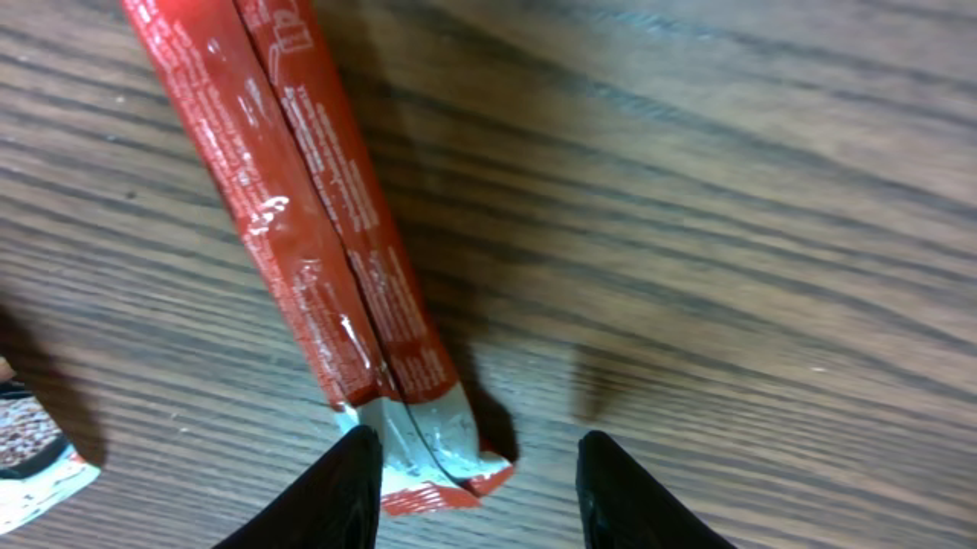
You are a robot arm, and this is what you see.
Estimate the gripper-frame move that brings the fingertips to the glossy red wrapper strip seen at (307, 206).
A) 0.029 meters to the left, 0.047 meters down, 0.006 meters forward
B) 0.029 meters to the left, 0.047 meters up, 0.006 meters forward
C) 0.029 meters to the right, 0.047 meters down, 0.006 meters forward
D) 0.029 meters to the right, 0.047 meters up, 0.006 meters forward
B

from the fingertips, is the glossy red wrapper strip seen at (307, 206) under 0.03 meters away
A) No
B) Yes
A

